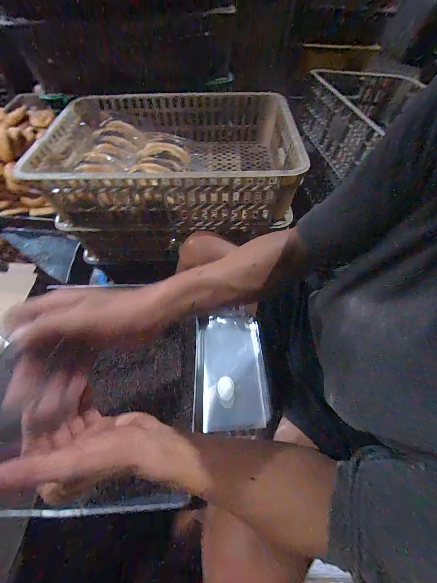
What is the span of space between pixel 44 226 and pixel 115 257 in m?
0.762

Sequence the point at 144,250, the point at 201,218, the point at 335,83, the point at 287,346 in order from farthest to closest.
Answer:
the point at 335,83
the point at 144,250
the point at 201,218
the point at 287,346

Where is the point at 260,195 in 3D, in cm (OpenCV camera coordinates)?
(9.1, -20.6, 45.7)

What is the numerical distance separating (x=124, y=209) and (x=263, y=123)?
1.898 feet

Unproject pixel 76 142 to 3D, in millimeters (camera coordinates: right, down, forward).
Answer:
(-404, -422, 600)

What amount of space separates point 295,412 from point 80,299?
0.356 meters

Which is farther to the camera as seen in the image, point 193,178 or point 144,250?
point 144,250

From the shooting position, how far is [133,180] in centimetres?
41.9

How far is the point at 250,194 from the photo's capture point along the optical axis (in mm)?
453

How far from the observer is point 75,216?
1.632ft

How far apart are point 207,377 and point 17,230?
120.4 cm

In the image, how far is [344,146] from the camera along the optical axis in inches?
25.12

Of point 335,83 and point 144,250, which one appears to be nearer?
point 144,250

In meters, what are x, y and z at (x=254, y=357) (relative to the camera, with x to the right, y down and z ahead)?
(0.082, 0.151, 0.483)

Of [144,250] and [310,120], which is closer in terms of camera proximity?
[144,250]

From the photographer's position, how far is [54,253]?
43.31 inches

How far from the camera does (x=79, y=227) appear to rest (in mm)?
522

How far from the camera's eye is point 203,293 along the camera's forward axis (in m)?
0.240

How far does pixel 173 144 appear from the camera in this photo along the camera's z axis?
592 millimetres

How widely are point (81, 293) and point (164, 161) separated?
48.0 cm

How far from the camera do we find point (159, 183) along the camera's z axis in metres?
0.424

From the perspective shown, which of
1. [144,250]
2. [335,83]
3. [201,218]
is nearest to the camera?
[201,218]

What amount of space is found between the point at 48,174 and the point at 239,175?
380mm
